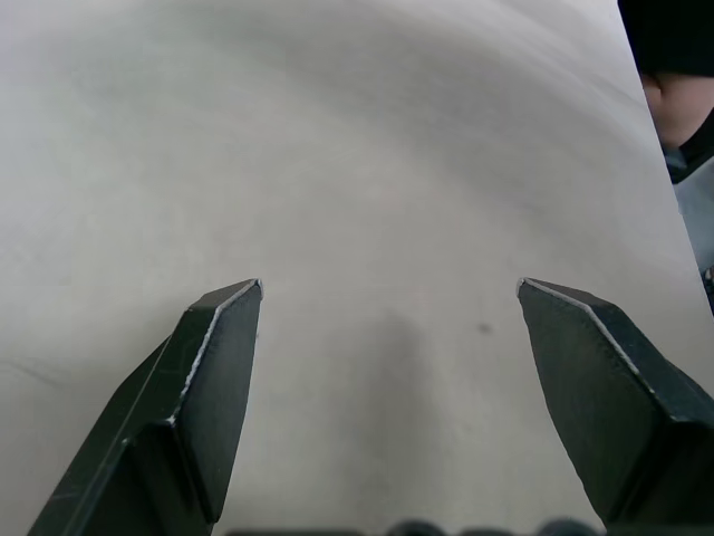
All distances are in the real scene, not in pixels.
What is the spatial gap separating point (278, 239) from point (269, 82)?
7.7cm

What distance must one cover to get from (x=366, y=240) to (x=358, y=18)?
145 mm

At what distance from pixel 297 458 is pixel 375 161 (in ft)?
0.371

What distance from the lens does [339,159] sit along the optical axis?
0.165 meters

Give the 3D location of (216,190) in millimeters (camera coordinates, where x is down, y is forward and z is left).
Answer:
(-24, 137, 44)

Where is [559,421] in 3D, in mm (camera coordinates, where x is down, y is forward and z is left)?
(30, 83, -39)

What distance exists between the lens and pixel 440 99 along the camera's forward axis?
8.38 inches

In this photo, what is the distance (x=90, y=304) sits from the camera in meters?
0.105

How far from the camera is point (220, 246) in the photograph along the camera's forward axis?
127mm

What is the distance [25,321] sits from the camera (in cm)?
9.8

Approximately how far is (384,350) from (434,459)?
31 millimetres

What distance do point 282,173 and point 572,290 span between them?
0.331ft

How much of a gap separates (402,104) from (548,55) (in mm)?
164

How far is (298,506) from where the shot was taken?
0.094 meters

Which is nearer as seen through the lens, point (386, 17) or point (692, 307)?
point (692, 307)

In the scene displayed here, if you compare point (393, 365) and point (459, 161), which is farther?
point (459, 161)

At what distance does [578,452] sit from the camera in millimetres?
76

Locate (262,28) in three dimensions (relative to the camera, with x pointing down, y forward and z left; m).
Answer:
(-0.106, 0.193, 0.042)

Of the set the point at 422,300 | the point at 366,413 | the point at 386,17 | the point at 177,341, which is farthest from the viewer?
the point at 386,17

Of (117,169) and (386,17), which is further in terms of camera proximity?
(386,17)

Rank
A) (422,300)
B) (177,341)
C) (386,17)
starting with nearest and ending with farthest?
(177,341) < (422,300) < (386,17)

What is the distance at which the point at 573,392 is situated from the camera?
0.254 ft

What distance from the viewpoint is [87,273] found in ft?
0.360
